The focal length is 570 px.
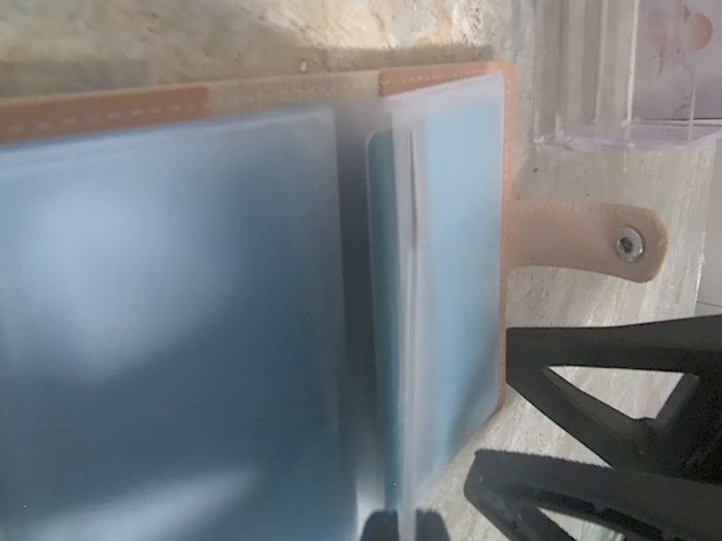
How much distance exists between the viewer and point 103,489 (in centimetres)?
7.6

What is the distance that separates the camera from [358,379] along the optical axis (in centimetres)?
11.8

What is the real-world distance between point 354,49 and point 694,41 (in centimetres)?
14.8

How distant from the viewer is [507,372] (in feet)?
0.61

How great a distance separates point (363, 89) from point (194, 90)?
3.9 centimetres

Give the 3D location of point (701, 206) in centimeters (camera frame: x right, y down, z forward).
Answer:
(30.2, -5.3, 48.2)

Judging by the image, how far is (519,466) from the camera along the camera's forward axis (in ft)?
0.48

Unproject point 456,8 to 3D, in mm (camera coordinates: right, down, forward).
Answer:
(24, -60, 134)

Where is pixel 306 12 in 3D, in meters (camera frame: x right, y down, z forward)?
(-0.010, -0.043, 0.099)

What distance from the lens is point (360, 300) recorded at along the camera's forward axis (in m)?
0.11

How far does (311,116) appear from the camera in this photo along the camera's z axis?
0.313ft

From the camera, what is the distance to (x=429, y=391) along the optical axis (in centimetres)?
13.9

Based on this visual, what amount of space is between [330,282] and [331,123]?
2.7cm

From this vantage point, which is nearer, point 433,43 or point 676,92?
point 433,43

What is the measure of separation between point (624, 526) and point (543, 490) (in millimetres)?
19

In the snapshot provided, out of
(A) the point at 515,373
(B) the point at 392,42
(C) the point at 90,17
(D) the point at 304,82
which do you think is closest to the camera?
(C) the point at 90,17

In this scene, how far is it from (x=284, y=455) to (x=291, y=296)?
2.6 cm

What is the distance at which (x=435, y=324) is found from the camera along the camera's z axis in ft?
0.45

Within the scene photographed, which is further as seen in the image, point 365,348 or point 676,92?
point 676,92

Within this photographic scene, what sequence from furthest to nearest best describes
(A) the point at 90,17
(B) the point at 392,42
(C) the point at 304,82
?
(B) the point at 392,42, (C) the point at 304,82, (A) the point at 90,17

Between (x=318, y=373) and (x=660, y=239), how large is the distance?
109mm

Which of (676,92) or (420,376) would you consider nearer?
(420,376)

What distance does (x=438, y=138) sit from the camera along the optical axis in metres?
0.12
